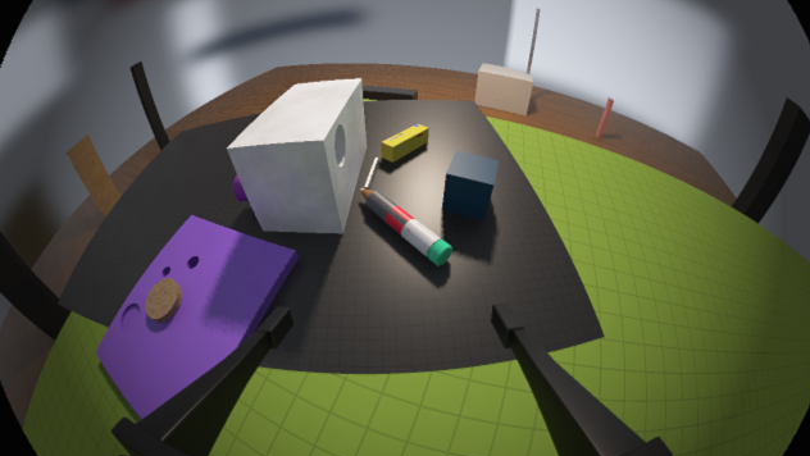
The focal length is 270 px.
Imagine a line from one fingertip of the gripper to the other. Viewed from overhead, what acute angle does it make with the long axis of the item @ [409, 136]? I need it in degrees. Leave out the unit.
49
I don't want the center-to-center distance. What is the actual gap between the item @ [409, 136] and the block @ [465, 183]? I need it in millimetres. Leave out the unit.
71
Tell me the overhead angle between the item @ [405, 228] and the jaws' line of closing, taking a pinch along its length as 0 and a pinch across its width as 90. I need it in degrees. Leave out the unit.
49
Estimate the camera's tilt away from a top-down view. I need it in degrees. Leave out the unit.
43
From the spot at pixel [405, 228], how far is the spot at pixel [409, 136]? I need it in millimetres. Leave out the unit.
138
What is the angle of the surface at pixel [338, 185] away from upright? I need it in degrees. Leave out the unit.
1
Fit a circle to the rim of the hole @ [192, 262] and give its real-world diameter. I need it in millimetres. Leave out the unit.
14
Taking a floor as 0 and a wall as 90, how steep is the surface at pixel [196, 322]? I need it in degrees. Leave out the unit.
0
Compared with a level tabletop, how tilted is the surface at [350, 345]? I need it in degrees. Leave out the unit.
0
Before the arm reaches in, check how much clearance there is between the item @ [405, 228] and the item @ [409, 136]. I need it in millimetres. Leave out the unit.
62
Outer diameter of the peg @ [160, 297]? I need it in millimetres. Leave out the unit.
39
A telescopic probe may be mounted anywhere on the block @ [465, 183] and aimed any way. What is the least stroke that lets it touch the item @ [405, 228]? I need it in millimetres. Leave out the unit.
34
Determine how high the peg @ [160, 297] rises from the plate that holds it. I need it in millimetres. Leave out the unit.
7
